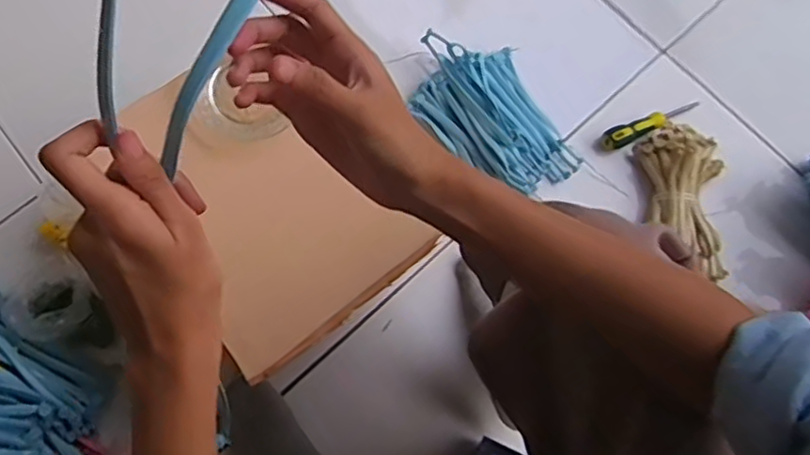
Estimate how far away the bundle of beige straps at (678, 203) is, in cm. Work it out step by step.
Edges: (672, 121), (710, 279)
Physical size ≈ 21.6 cm
Size in the image = √((710 - 672)² + (279 - 121)²) = 163 px
Focal length ≈ 630 px
Depth = focal length · physical size / size in the image = 630 · 21.6 / 163 = 83.5 cm
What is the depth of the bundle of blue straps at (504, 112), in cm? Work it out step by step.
Edges: (428, 30), (534, 195)
Physical size ≈ 27.5 cm
Size in the image = √((534 - 428)² + (195 - 30)²) = 196 px
Depth = focal length · physical size / size in the image = 630 · 27.5 / 196 = 88.4 cm
